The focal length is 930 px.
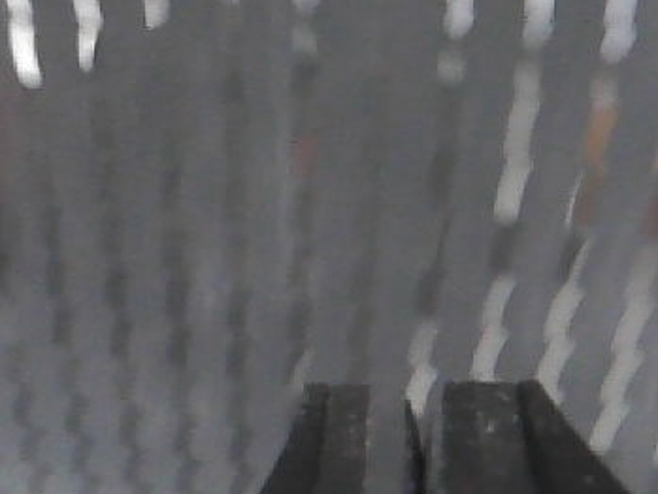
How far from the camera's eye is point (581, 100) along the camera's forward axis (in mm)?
184

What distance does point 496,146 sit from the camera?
19.4 centimetres

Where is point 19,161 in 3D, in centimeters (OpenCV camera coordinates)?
(-7.4, -2.1, 23.4)

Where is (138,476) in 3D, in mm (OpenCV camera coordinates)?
(-54, 66, 283)

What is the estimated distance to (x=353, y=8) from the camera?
0.189 meters

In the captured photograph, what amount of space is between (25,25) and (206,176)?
0.167 ft

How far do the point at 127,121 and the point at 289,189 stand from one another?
0.132ft

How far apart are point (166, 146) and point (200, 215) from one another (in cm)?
1.9

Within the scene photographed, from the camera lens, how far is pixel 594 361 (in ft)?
0.704

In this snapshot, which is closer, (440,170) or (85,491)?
(440,170)

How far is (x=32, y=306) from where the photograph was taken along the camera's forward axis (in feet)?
0.844

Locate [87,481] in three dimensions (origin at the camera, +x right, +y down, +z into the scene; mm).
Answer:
(-71, 69, 291)

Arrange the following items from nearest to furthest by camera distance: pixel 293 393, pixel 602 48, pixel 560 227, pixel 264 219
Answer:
pixel 602 48 → pixel 560 227 → pixel 264 219 → pixel 293 393

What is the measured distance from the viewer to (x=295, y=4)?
7.58 inches

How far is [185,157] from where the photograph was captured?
221 mm

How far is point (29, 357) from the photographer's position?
0.268 m

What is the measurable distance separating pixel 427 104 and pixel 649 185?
0.161ft

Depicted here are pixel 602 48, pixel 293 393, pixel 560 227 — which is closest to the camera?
pixel 602 48

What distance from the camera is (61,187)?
23.6 cm

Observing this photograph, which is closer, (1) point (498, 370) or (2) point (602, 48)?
(2) point (602, 48)

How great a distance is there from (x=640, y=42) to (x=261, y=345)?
12.0 cm

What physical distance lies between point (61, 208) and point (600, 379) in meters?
0.137
